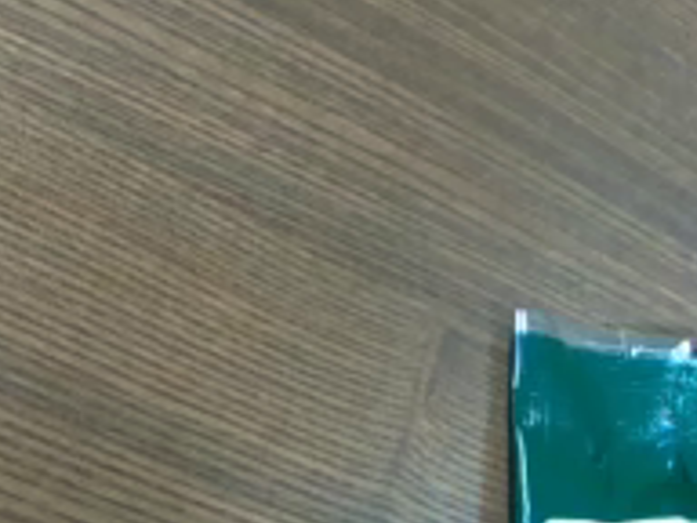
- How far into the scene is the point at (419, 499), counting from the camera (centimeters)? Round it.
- 25 cm
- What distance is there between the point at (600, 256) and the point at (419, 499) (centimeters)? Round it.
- 8 cm
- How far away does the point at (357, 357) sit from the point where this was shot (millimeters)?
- 245 mm
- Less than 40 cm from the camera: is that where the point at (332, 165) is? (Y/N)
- Y
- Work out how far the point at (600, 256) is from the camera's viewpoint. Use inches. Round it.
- 11 in
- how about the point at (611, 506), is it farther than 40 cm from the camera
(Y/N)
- N
